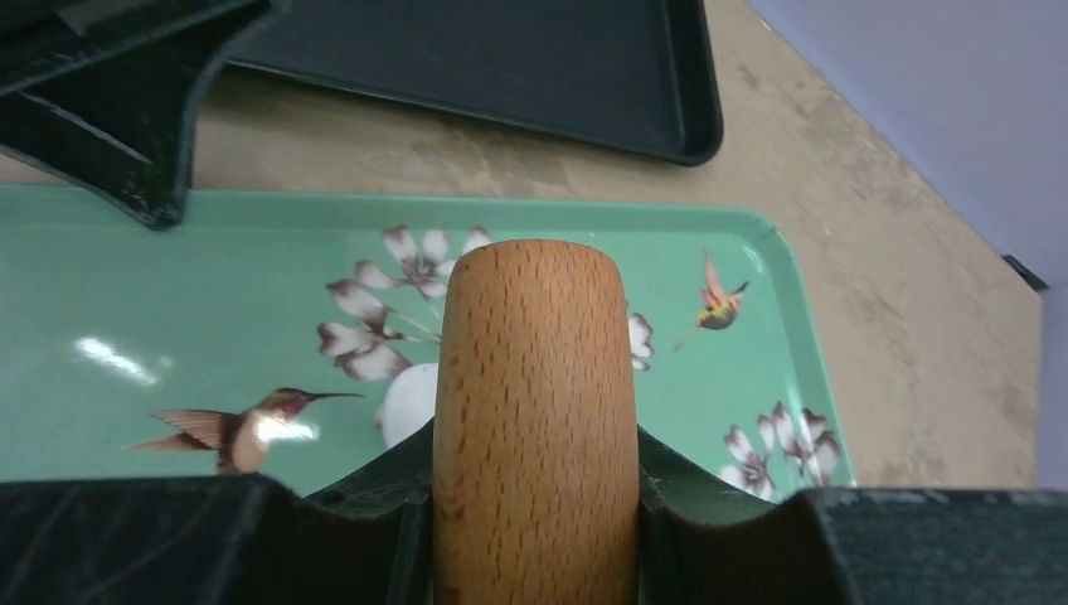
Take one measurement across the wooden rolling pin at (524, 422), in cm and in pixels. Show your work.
Physical span ~ 3.4 cm
Endpoints: (435, 422), (635, 422)
Span in the image = 635 - 435 = 200 px
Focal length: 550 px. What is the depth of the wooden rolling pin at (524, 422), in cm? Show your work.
Distance = focal length * physical span / span in the image = 550 * 3.4 / 200 = 9.3 cm
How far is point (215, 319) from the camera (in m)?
0.226
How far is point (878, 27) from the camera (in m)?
0.451
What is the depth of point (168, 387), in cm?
21.2
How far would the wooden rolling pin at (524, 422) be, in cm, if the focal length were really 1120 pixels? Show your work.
Distance = focal length * physical span / span in the image = 1120 * 3.4 / 200 = 19.0 cm
